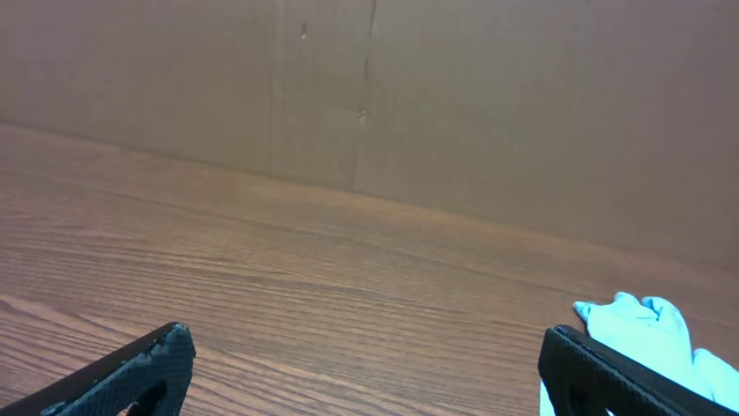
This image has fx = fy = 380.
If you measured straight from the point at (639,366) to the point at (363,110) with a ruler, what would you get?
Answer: 55.0 cm
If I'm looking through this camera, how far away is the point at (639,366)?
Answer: 6.9 cm
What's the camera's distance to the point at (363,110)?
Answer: 58.6 cm
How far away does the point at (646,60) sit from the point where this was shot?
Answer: 49.1 cm
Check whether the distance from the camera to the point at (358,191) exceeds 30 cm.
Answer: yep
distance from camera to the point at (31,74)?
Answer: 66.3 cm
